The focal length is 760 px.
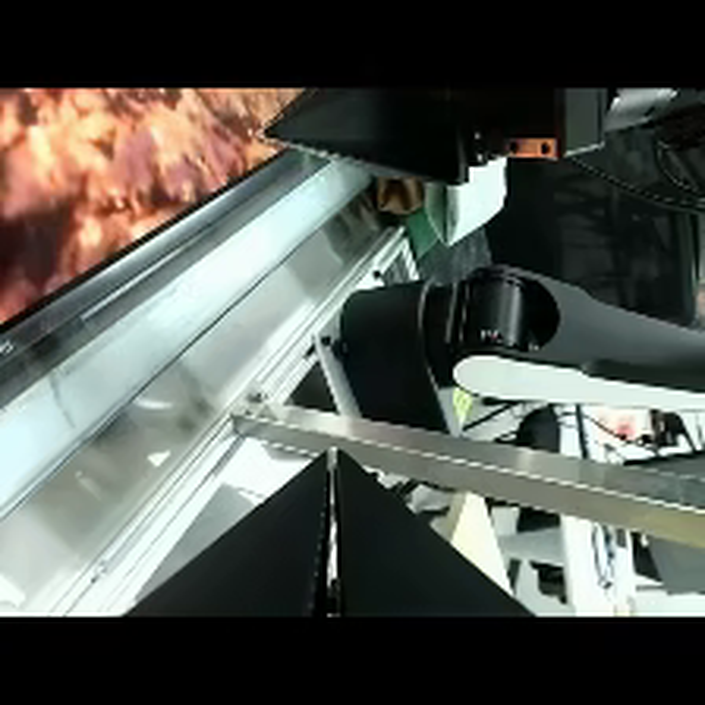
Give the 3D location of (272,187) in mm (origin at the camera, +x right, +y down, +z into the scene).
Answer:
(-44, -139, 594)

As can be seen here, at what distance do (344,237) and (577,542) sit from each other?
106.2 cm

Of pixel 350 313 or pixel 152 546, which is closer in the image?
pixel 152 546

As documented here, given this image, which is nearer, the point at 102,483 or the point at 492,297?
the point at 102,483

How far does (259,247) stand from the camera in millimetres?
554

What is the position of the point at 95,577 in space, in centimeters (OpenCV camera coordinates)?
(-11.7, 10.7, 38.0)

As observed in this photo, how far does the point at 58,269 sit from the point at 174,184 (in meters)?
0.12

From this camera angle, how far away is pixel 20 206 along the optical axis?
1.262ft

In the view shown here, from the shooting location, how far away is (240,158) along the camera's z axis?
0.57 metres

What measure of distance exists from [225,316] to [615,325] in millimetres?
264

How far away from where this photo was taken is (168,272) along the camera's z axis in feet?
1.53

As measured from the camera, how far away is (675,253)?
1469 mm

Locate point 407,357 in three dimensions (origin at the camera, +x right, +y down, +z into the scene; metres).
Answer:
(0.061, -0.006, 0.585)

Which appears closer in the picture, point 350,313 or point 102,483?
point 102,483

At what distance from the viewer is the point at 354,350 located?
60.9 cm

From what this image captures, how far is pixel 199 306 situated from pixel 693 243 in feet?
4.10

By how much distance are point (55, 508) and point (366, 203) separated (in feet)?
1.55

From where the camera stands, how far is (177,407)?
452 mm

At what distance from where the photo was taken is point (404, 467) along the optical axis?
15.44 inches

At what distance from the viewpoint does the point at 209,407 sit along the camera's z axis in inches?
18.86

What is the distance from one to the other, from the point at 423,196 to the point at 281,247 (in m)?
0.24
